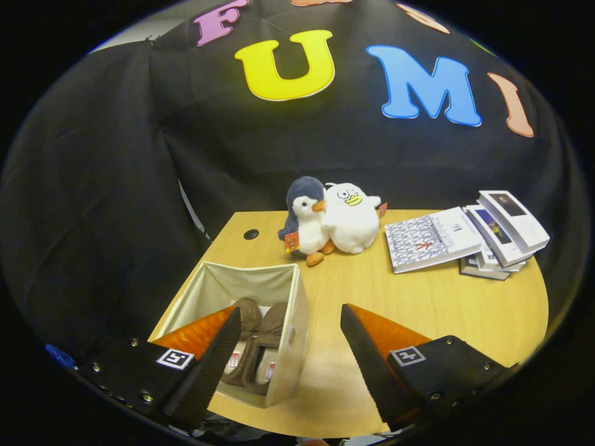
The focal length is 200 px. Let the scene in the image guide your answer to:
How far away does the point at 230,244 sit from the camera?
73.8 centimetres

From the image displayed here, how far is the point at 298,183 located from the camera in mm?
472

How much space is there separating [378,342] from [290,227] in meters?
0.43

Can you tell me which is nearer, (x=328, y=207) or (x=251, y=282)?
(x=251, y=282)

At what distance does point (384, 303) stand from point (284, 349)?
28.3 cm

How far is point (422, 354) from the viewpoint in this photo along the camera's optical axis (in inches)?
2.38

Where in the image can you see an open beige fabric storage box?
[295,322]

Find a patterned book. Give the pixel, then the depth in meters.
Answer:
(429, 238), 0.446 meters

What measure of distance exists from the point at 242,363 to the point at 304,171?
0.68 metres

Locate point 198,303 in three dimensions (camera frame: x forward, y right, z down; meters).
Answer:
(0.331, -0.190, 0.178)

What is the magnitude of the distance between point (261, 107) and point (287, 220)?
0.46 meters

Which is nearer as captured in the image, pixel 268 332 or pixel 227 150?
pixel 268 332

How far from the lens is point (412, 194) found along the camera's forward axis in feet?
2.02

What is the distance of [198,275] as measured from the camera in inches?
13.83

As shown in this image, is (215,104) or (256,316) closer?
(256,316)

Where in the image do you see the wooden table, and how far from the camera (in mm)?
[434, 310], 331 mm

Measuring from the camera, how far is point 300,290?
312mm

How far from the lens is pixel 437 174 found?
0.54 m

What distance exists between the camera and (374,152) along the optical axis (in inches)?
22.69

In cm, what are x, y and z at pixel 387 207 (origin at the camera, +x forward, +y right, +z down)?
(67.9, 32.3, -6.7)
